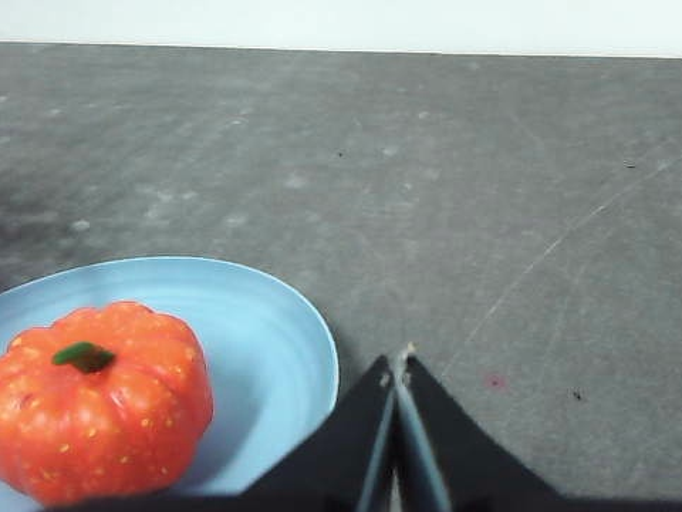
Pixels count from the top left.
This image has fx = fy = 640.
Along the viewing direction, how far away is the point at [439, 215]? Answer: About 42 centimeters.
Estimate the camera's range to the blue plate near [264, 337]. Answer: Its depth is about 32 centimeters.
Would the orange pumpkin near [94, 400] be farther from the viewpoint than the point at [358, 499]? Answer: Yes
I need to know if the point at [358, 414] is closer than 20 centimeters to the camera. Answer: Yes
